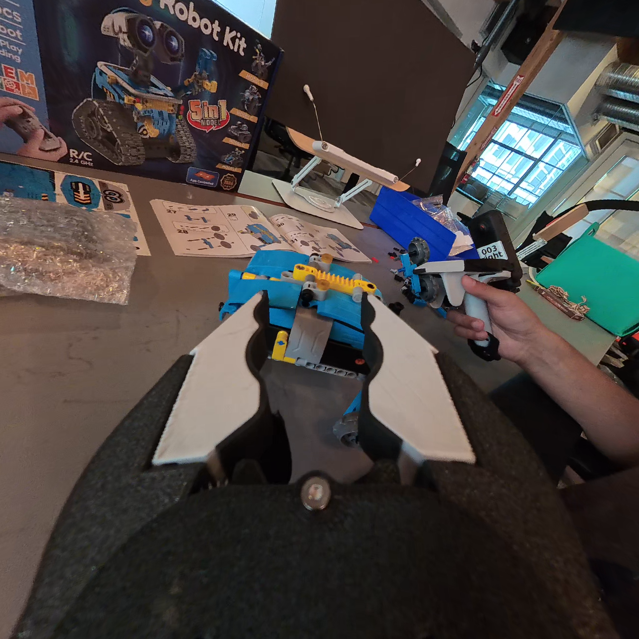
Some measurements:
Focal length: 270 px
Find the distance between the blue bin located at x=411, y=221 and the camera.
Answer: around 70.4 cm
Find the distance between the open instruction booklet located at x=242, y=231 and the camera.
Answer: around 38.9 cm
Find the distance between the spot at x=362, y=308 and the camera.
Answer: around 13.5 cm
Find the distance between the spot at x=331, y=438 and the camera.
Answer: around 21.9 cm
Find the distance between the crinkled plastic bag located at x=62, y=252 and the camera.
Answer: around 19.0 cm
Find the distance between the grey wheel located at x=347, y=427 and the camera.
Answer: around 18.6 cm
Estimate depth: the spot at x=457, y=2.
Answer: around 352.9 cm
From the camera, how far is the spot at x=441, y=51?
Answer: around 54.9 cm
